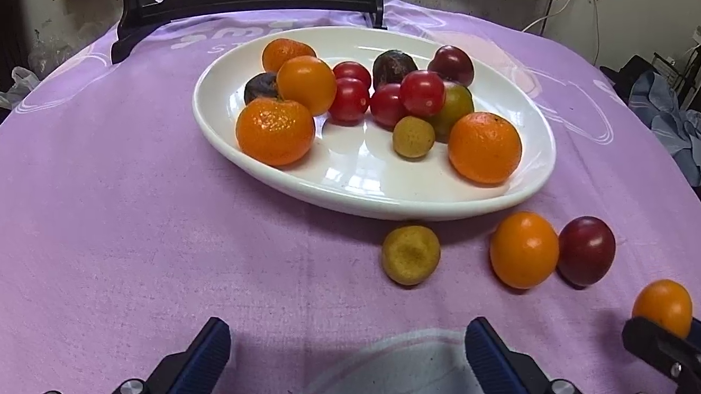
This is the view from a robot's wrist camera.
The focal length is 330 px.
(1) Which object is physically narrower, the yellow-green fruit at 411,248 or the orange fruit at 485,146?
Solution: the yellow-green fruit
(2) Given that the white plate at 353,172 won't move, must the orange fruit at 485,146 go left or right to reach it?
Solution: left
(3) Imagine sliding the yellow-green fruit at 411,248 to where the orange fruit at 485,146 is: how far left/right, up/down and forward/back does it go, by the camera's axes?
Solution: 0.050 metres to the right, 0.055 metres up and 0.031 metres forward
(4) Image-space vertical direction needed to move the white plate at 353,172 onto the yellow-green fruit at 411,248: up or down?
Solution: down
